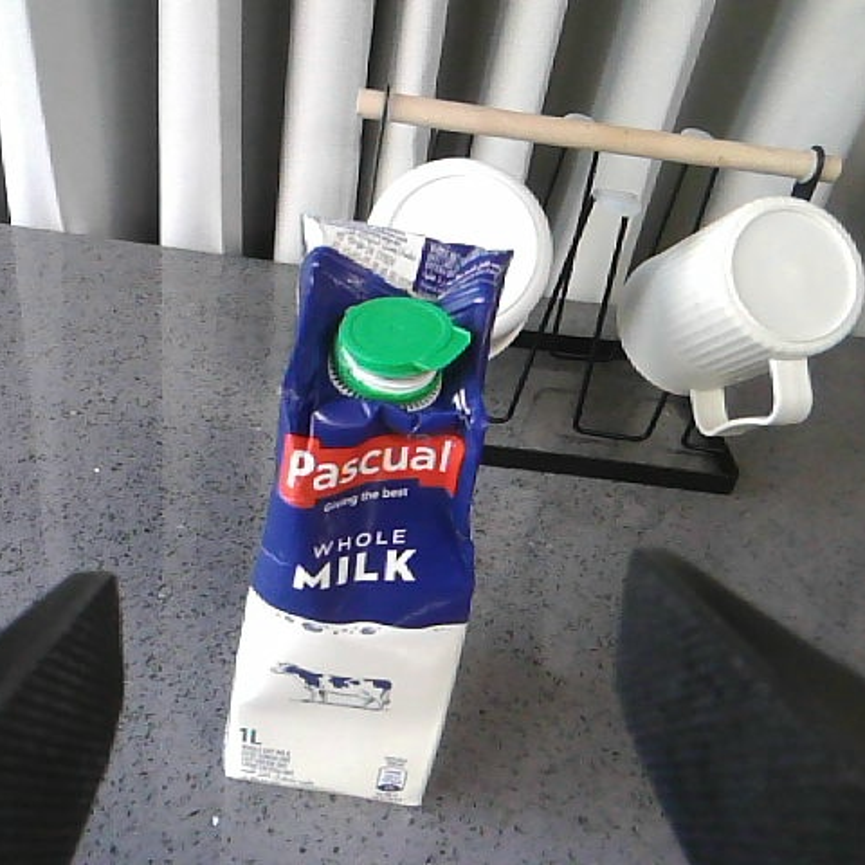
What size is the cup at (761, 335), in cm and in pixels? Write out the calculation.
Physical span ~ 9.7 cm
Edges: (701, 231), (806, 414)
Apparent span = sqrt((806 - 701)**2 + (414 - 231)**2) = 211 px
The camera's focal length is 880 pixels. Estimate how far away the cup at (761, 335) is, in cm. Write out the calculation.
Depth = focal length * physical span / apparent span = 880 * 9.7 / 211 = 40.5 cm
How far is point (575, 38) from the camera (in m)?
0.561
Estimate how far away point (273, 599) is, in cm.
25.8
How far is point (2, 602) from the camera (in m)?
0.384
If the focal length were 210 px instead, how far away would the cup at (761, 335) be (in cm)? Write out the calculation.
Depth = focal length * physical span / apparent span = 210 * 9.7 / 211 = 9.7 cm
